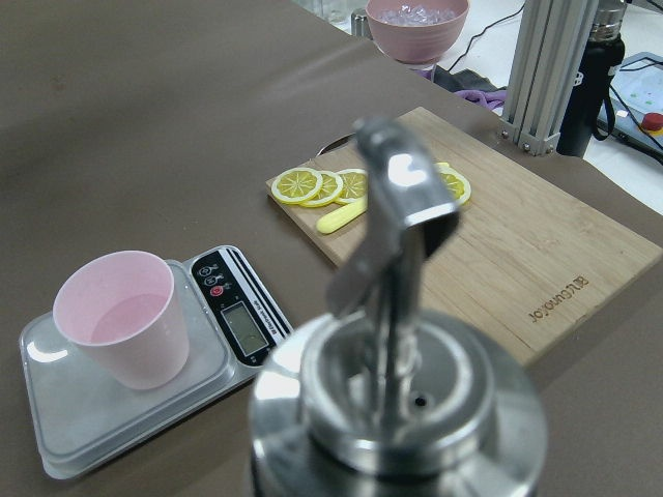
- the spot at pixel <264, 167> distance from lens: 59.4 centimeters.
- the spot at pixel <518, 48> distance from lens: 50.3 centimeters.
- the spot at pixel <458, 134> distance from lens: 57.7 centimeters.
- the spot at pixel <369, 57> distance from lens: 76.8 centimeters.
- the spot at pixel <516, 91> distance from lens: 53.6 centimeters.
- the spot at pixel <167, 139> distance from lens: 65.4 centimeters.
